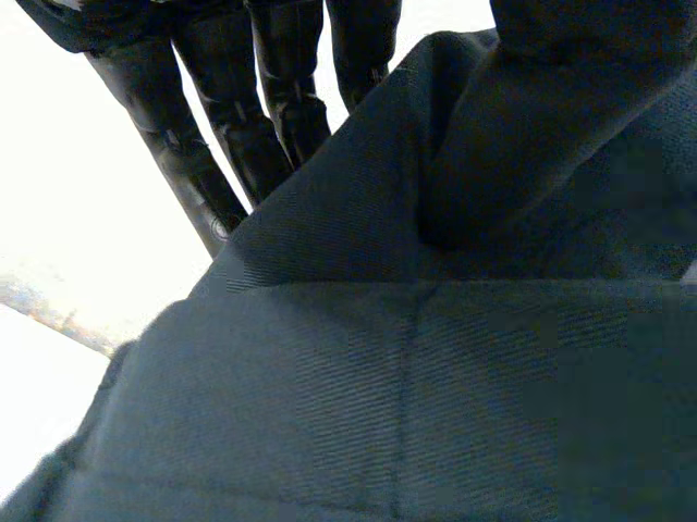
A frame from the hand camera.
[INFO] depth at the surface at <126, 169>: 469 millimetres
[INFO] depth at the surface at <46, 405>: 439 millimetres
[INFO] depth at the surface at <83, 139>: 449 millimetres
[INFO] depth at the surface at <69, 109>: 438 millimetres
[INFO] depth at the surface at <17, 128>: 428 millimetres
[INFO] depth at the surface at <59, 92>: 432 millimetres
